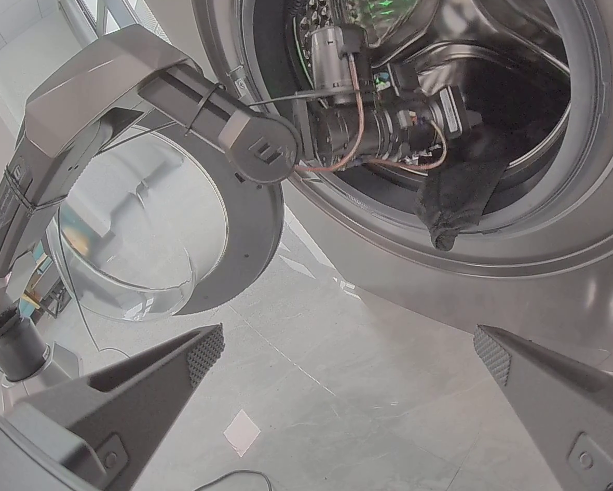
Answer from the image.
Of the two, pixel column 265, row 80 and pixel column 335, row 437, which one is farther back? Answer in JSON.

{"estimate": "pixel column 335, row 437"}

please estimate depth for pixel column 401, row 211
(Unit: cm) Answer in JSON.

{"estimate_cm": 30.4}

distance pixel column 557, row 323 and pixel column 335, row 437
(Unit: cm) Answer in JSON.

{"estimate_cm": 43.4}

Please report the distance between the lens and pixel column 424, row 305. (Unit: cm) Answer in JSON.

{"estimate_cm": 48.1}

